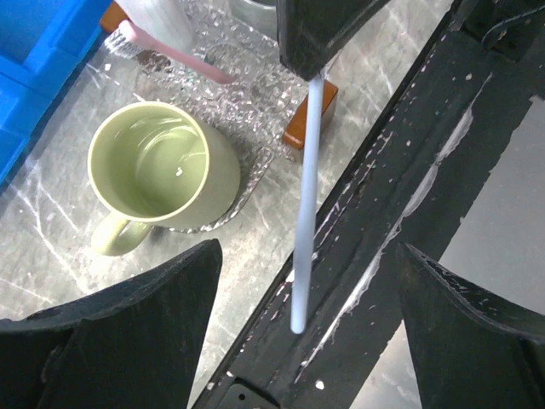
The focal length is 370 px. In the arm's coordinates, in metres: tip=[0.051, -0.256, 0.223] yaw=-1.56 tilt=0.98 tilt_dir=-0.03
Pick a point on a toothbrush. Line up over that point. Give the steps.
Toothbrush: at (129, 40)
Going straight down, the gripper lands at: (303, 244)
Offset right in the picture ~ -0.089 m
Offset up in the picture ~ 0.100 m
Picture right, in the arm's axes = (cos(yaw), sin(yaw)) = (cos(-1.56), sin(-1.56)) = (0.011, -1.000)
Picture up, in the arm's axes = (-sin(yaw), cos(yaw)) = (1.000, 0.011)
Move = offset right * picture right + offset up * picture up = -0.089 * (0.011, -1.000) + 0.100 * (1.000, 0.011) = (0.099, 0.090) m
Target = tip + move = (0.051, -0.256) + (0.099, 0.090) = (0.150, -0.166) m
Distance to move = sqrt(0.099**2 + 0.090**2) = 0.134 m
Lined up to begin with (within 0.02 m)? 0.134 >= 0.02, so no
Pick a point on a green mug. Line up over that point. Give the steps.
Green mug: at (164, 170)
Going straight down, the gripper lands at: (303, 244)
Offset right in the picture ~ -0.136 m
Offset up in the picture ~ 0.068 m
Picture right, in the arm's axes = (cos(yaw), sin(yaw)) = (cos(-1.56), sin(-1.56)) = (0.011, -1.000)
Picture up, in the arm's axes = (-sin(yaw), cos(yaw)) = (1.000, 0.011)
Move = offset right * picture right + offset up * picture up = -0.136 * (0.011, -1.000) + 0.068 * (1.000, 0.011) = (0.067, 0.137) m
Target = tip + move = (0.051, -0.256) + (0.067, 0.137) = (0.118, -0.119) m
Distance to move = sqrt(0.067**2 + 0.137**2) = 0.153 m
Lined up to begin with (within 0.02 m)? 0.153 >= 0.02, so no
